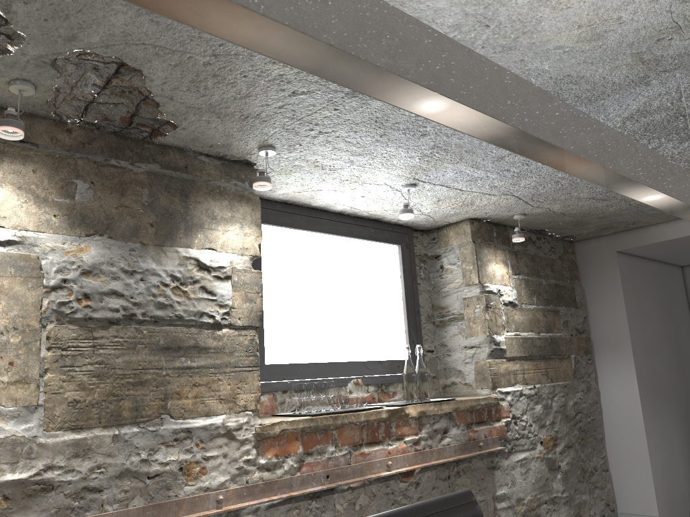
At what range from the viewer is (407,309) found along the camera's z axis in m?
3.66

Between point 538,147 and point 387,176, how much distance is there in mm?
1702

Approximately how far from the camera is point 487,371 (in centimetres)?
352

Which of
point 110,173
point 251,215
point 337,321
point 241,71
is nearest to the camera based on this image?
point 241,71

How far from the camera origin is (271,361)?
9.63 feet

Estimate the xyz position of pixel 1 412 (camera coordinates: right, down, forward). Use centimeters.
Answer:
(-102, 46, 177)

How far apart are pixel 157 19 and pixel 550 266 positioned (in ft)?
11.2

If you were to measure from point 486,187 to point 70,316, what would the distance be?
6.84 ft

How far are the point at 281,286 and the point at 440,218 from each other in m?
1.17

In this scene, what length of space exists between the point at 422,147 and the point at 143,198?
114 cm

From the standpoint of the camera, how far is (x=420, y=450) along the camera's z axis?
2.95m

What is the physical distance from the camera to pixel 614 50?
184 centimetres

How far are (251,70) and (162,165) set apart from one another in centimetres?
66

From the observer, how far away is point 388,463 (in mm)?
2742

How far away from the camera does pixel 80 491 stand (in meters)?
1.87

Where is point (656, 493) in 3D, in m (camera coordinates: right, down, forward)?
(2.12, 1.60, 4.06)

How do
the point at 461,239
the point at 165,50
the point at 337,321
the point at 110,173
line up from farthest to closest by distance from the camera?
the point at 461,239
the point at 337,321
the point at 110,173
the point at 165,50

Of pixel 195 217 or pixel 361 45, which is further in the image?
pixel 195 217

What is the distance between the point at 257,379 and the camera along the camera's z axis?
240cm

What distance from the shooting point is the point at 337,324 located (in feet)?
10.8

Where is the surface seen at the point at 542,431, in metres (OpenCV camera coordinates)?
(1.24, 1.09, 3.76)

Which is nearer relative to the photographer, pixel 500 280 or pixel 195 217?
pixel 195 217

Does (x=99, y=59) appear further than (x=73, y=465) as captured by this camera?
No
